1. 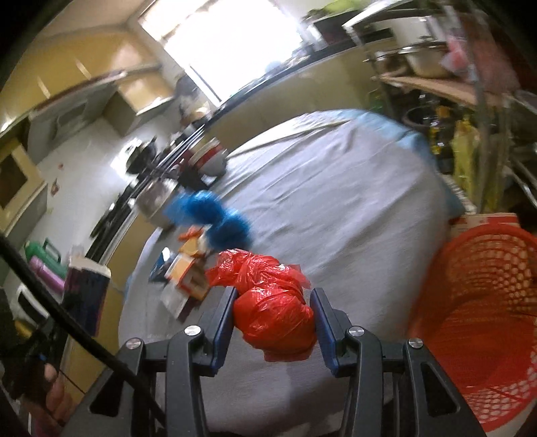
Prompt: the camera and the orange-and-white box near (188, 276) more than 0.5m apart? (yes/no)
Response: no

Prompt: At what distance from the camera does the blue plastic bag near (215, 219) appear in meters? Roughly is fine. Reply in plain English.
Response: The blue plastic bag near (215, 219) is at a depth of 0.29m.

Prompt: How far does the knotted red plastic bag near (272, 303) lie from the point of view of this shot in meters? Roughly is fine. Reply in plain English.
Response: Along the camera's viewing axis, the knotted red plastic bag near (272, 303) is 0.09m out.

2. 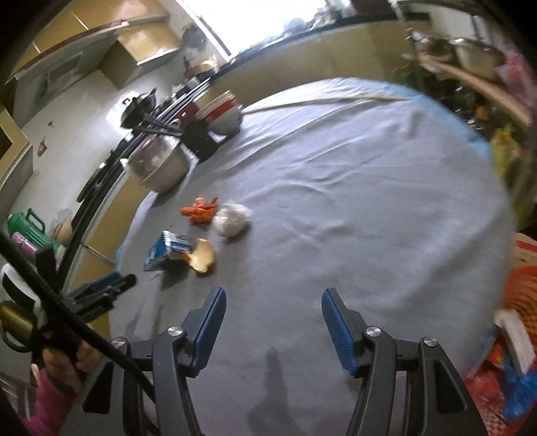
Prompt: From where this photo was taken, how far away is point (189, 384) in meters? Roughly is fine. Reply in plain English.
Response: From the lens, point (189, 384) is about 0.19m away.

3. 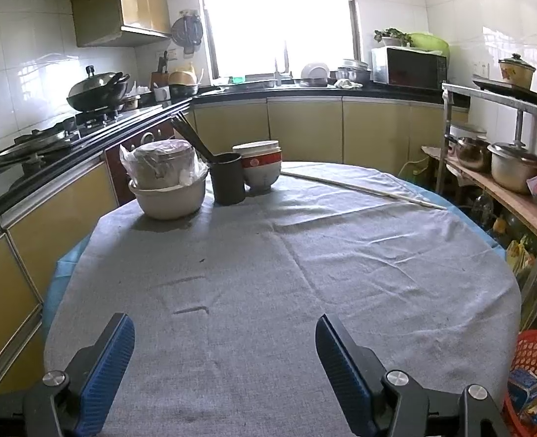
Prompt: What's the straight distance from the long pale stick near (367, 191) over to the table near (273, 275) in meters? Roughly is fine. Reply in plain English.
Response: In the real scene, the long pale stick near (367, 191) and the table near (273, 275) are separated by 0.39m, point to point.

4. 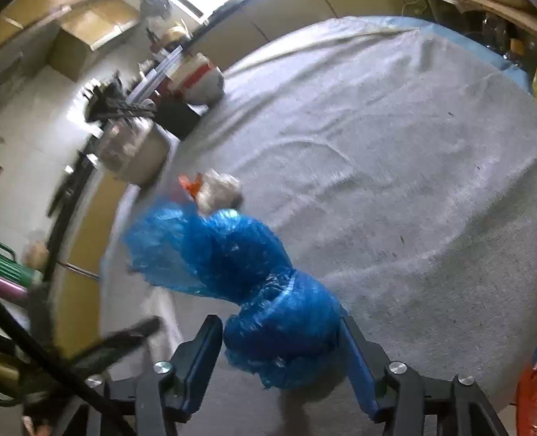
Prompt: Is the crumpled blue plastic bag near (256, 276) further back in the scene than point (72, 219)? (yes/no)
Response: no

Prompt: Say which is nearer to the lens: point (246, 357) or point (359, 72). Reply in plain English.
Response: In the depth comparison of point (246, 357) and point (359, 72), the closer one is point (246, 357).

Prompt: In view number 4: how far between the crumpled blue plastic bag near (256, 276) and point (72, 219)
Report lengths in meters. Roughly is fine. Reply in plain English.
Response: The segment joining the crumpled blue plastic bag near (256, 276) and point (72, 219) has a length of 0.75m.

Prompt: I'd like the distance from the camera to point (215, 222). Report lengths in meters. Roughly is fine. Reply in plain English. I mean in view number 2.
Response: The camera sees point (215, 222) at a depth of 0.27m.

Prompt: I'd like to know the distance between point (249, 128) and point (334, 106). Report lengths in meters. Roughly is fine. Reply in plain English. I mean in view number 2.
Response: The distance of point (249, 128) from point (334, 106) is about 0.23m.

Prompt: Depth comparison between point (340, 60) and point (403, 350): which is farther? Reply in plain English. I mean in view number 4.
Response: Comparing point (340, 60) with point (403, 350), the object at greater depth is point (340, 60).

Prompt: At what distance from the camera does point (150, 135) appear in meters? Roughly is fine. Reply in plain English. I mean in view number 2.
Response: The depth of point (150, 135) is 0.44m.

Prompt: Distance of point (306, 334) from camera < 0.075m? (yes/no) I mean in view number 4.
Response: no

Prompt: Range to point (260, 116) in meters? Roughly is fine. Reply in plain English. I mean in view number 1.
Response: The camera is separated from point (260, 116) by 1.40m.

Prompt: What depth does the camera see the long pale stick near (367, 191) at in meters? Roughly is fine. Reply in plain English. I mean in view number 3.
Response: The range from the camera to the long pale stick near (367, 191) is 0.73m.

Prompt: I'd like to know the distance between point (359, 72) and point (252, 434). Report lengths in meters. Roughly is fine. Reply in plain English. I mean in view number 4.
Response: The Euclidean distance from point (359, 72) to point (252, 434) measures 0.40m.

